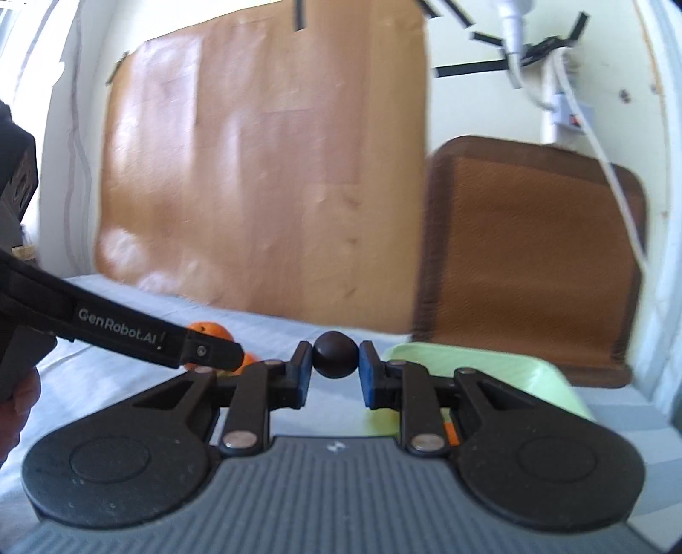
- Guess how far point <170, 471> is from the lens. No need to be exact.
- about 4 cm
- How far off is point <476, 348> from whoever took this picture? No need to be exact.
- about 42 cm
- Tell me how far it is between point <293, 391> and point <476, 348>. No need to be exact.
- about 40 cm
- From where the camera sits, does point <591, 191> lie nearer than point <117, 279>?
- yep
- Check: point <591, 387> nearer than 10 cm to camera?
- nope
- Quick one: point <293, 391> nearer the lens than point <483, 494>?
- nope
